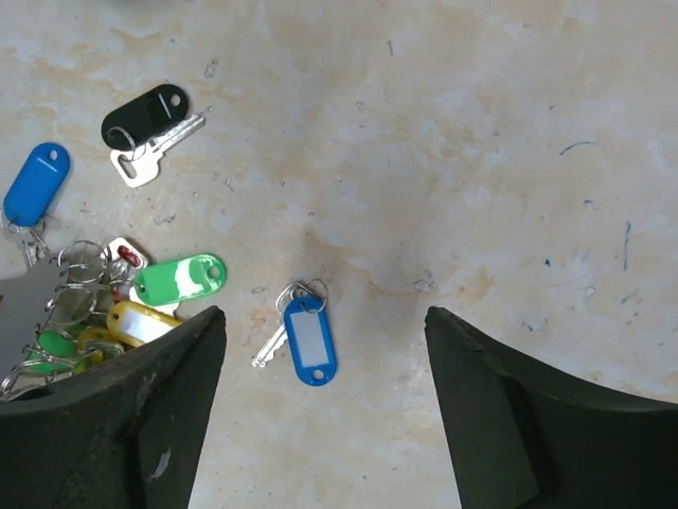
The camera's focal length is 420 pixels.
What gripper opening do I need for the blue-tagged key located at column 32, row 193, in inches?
0.9 inches.
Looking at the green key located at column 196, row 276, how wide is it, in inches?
0.8 inches.
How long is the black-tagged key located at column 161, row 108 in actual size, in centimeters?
4.8 centimeters.
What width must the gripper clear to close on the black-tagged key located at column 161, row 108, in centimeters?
2.1 centimeters.
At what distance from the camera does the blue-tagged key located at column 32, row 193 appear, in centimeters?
21.8 centimeters.
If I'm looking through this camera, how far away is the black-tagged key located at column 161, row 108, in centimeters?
21.1 centimeters.
